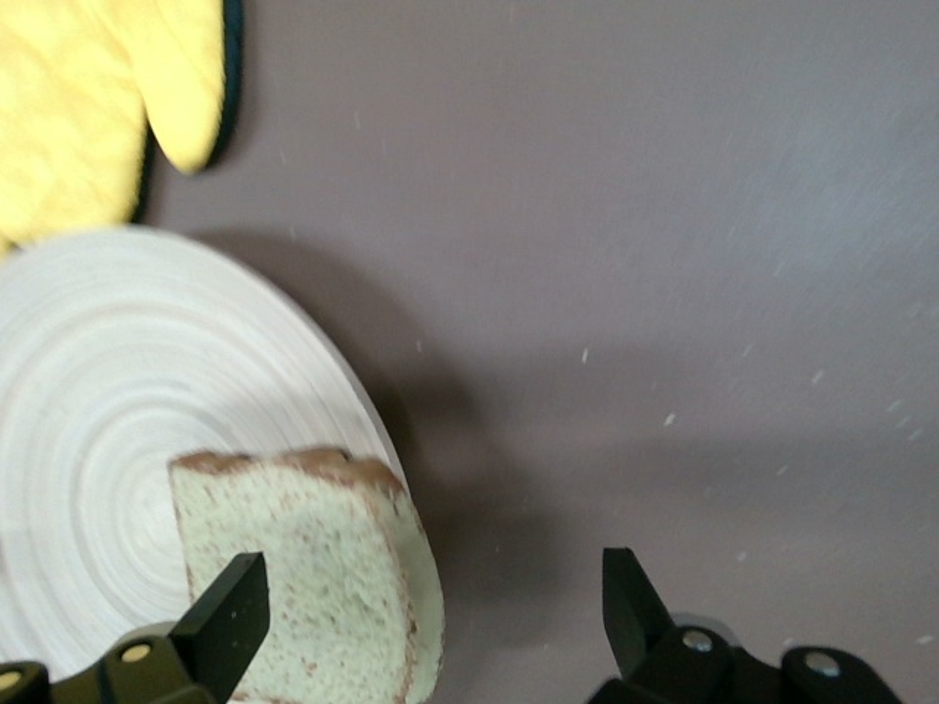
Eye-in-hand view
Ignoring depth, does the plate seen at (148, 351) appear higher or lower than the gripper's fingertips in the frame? higher
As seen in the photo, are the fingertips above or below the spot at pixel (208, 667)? above
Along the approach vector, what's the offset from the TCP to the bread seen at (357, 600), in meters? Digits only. 0.045
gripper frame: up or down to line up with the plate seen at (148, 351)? up
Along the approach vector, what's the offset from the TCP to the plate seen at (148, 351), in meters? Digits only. 0.132
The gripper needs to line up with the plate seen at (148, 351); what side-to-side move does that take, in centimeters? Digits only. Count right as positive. -15.3
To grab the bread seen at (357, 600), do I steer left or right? left
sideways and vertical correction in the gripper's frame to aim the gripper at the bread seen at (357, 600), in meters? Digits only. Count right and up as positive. (-0.032, -0.038)
